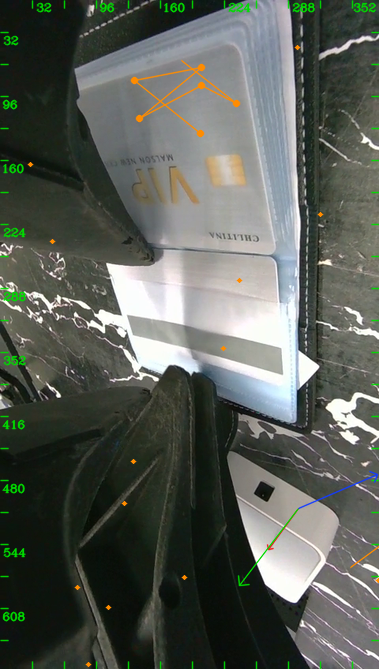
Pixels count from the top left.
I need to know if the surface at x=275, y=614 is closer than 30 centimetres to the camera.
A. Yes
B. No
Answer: A
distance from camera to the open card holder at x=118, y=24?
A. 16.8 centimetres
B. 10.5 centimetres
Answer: B
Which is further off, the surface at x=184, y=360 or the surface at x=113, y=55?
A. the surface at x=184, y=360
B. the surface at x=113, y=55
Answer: A
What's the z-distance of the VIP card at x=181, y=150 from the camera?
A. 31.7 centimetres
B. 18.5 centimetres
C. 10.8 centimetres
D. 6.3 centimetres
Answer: C
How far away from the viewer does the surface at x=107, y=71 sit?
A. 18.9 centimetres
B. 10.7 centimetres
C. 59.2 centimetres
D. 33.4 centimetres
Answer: B
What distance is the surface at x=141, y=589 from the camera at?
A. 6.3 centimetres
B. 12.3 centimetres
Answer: B
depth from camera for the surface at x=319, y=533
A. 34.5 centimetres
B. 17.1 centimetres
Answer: B
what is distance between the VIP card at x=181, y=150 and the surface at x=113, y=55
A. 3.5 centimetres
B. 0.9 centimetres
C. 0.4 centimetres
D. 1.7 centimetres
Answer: A
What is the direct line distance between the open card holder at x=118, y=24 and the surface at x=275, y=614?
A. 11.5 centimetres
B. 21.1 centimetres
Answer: B
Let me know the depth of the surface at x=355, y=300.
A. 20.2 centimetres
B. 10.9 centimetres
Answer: B
